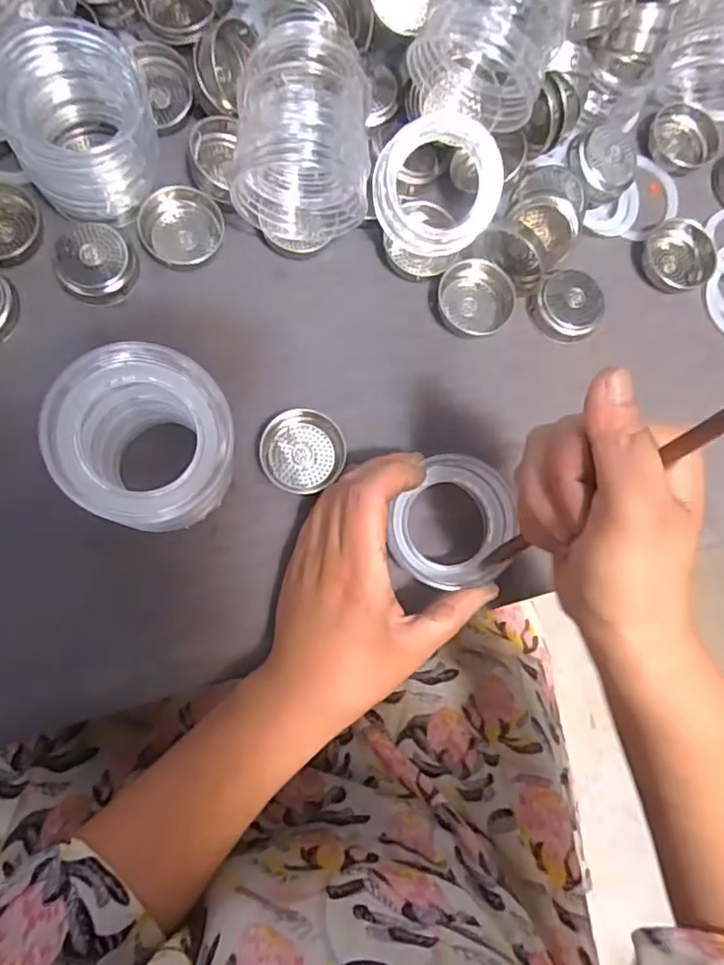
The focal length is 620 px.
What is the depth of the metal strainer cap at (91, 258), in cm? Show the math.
Edge pixels: (53, 263), (138, 263)
Actual size ~ 4.6 cm
Apparent size = 138 - 53 = 85 px
Distance = focal length * actual size / apparent size = 620 * 4.6 / 85 = 33.6 cm
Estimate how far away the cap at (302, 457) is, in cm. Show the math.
Edge pixels: (257, 452), (346, 452)
Actual size ~ 4.8 cm
Apparent size = 346 - 257 = 89 px
Distance = focal length * actual size / apparent size = 620 * 4.8 / 89 = 33.4 cm
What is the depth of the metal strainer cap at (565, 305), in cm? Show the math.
Edge pixels: (526, 306), (605, 306)
Actual size ~ 4.7 cm
Apparent size = 605 - 526 = 79 px
Distance = focal length * actual size / apparent size = 620 * 4.7 / 79 = 36.9 cm
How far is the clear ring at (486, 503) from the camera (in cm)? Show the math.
Edge pixels: (451, 454), (451, 592)
Actual size ~ 7.3 cm
Apparent size = 592 - 454 = 138 px
Distance = focal length * actual size / apparent size = 620 * 7.3 / 138 = 32.8 cm
